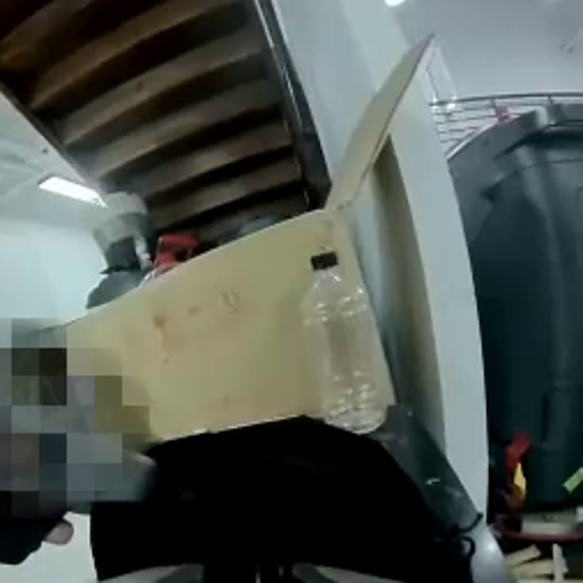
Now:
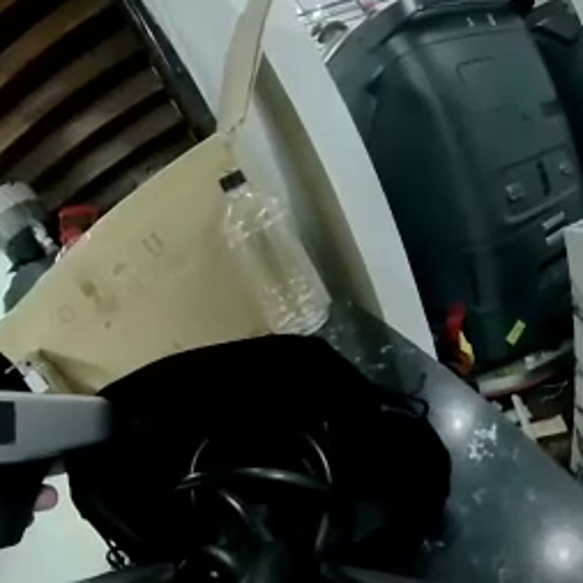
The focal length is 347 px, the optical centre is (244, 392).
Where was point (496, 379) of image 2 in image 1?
[542, 522]
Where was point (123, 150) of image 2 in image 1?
[237, 193]
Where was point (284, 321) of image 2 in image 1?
[339, 412]
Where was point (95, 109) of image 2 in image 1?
[222, 147]
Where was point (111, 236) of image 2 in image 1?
[196, 278]
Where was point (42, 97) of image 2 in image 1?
[177, 123]
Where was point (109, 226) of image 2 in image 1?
[197, 268]
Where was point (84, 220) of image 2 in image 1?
[179, 250]
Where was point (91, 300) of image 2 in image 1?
[158, 332]
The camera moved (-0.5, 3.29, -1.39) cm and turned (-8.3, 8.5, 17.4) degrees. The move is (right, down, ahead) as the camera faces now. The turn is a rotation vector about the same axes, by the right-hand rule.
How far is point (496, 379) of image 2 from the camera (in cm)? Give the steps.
Match in image 1: (542, 522)
Lens distortion: too large to triangulate
Depth by eye: about 81.9 cm
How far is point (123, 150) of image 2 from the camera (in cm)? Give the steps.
Match in image 1: (237, 193)
Lens distortion: too large to triangulate
Depth by eye: about 181.5 cm
